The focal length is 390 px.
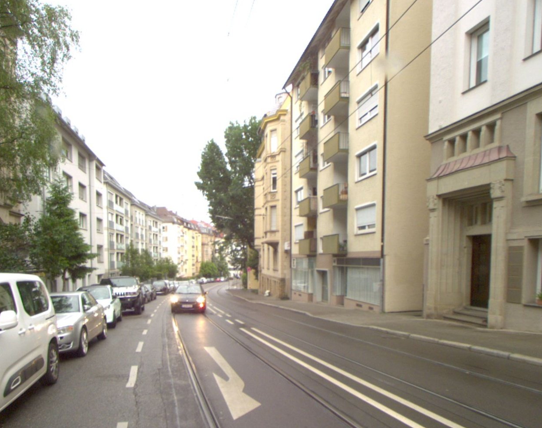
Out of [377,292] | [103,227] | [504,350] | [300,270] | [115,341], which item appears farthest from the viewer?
[103,227]

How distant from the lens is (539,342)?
10.3 m

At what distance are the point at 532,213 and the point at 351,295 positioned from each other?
1093cm

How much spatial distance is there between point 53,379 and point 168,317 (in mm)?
11657

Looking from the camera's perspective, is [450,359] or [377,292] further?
[377,292]

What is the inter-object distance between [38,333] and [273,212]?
32.3 meters

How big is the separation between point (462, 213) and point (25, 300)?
13397 millimetres

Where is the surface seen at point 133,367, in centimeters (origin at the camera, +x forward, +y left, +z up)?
(717, 275, -301)

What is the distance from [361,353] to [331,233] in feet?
50.1

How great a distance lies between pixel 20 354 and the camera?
4286 millimetres

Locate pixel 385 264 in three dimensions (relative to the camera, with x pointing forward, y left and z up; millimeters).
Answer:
(17828, -4826, -2304)

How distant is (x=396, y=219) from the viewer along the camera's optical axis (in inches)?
709

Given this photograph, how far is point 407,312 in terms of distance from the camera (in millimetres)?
17718

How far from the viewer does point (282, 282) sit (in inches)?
1370

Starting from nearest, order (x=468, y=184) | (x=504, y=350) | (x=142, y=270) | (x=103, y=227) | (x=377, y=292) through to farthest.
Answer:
(x=504, y=350), (x=468, y=184), (x=377, y=292), (x=103, y=227), (x=142, y=270)

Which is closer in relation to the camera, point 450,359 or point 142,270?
point 450,359

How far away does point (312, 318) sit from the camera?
1732 centimetres

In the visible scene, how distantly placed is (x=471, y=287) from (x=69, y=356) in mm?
12660

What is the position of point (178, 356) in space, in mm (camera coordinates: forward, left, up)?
(8146, 2059, -3125)

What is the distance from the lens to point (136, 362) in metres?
7.57

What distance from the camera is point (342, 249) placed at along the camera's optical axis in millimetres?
21703

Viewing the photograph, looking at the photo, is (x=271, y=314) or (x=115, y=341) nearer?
(x=115, y=341)

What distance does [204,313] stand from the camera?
61.4 feet
